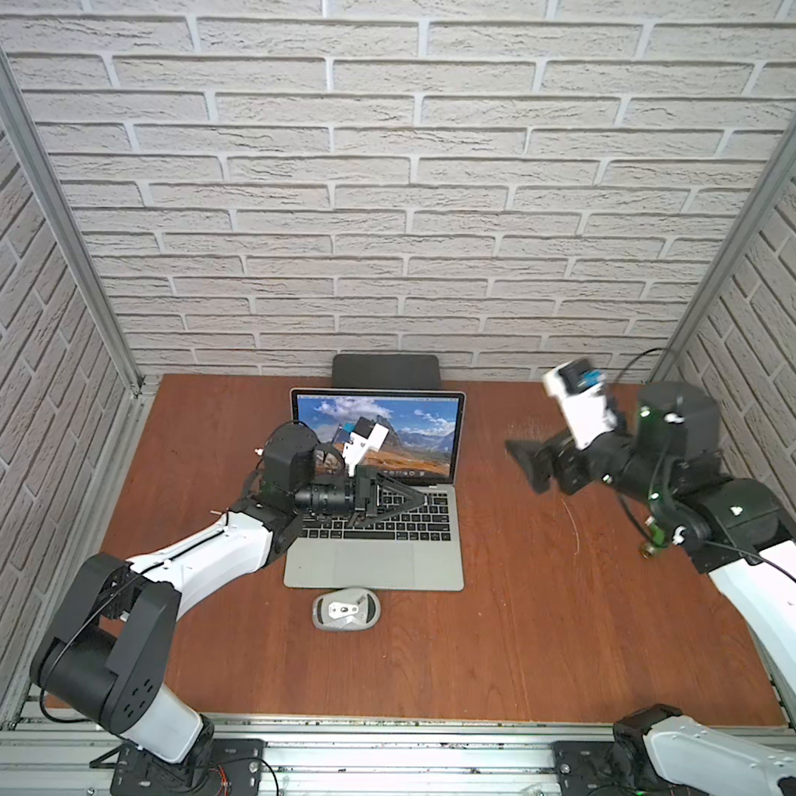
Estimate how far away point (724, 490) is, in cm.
48.0
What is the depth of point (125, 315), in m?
1.128
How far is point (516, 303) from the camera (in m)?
1.113
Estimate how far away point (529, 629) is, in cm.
88.7
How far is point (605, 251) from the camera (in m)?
1.023
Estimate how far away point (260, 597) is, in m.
0.919
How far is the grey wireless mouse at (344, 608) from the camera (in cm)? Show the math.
Physical span ≈ 11.2 cm
Endpoints: (309, 608), (380, 608)
Apparent span = 380 − 309 = 71 px
Focal length ≈ 550 px
Distance from the camera = focal length × physical span ÷ apparent span = 550 × 11.2 ÷ 71 = 86.8 cm
